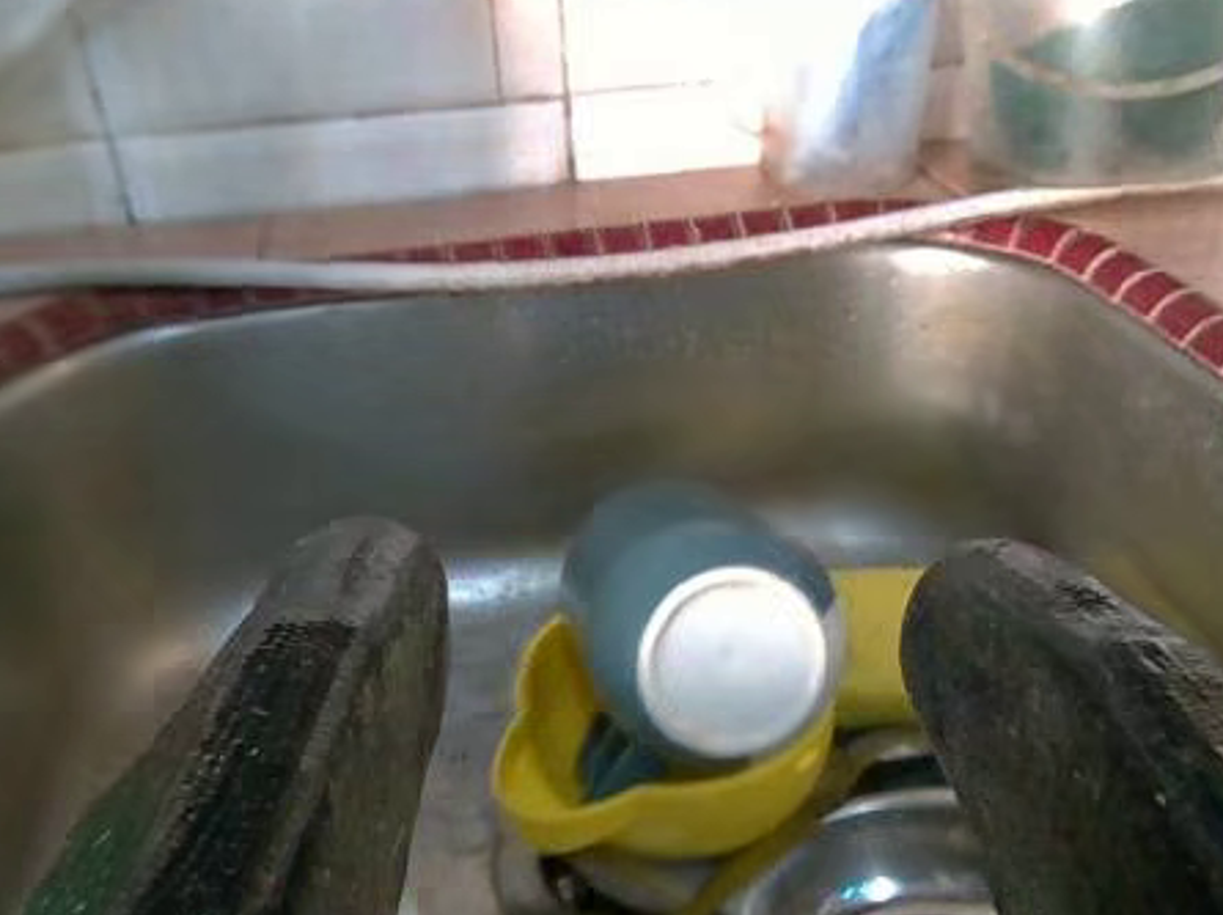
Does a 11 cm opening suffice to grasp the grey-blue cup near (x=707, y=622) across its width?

yes

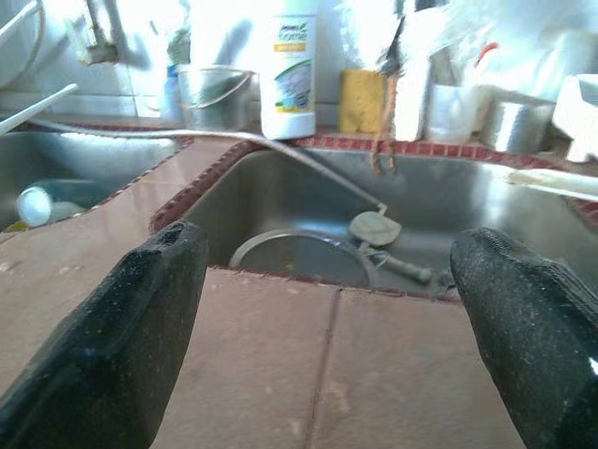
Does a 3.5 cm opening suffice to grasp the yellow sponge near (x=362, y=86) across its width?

no

